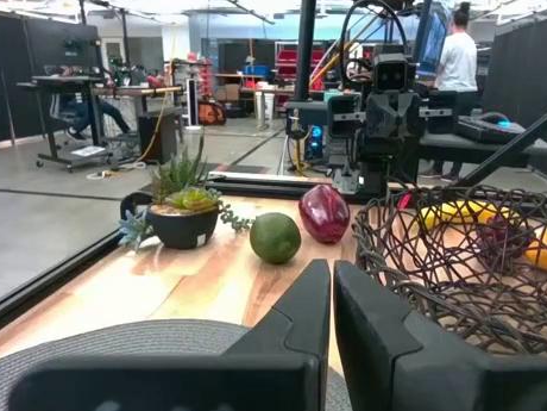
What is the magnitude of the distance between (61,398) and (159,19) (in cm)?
495.2

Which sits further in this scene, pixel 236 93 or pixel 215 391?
pixel 236 93

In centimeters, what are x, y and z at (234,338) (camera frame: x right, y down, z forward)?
(-3.2, 11.2, 32.6)

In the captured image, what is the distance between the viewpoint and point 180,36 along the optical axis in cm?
441.1

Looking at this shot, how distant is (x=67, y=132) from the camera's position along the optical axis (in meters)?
4.077

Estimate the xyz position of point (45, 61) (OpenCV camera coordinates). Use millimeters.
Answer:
(-2361, -1496, 4127)

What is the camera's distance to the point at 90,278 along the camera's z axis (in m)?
0.419

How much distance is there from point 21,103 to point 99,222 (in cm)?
267.1

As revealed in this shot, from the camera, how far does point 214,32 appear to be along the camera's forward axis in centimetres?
439.8

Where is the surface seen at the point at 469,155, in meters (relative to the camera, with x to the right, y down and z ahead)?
(0.375, -0.096, 0.715)

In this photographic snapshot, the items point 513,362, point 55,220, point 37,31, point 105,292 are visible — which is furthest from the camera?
point 37,31

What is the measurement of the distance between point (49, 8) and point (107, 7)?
56.7 cm

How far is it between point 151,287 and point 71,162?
3.377 metres

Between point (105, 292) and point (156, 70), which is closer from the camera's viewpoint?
point (105, 292)

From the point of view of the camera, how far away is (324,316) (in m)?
0.070

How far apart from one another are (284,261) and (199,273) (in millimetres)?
95

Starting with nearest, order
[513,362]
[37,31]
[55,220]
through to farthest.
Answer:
[513,362] < [55,220] < [37,31]

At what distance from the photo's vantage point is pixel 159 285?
15.81 inches

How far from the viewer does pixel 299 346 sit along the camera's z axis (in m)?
0.060

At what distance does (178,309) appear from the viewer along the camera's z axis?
1.202ft

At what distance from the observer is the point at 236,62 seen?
177.06 inches

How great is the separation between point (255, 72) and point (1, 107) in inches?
103.94
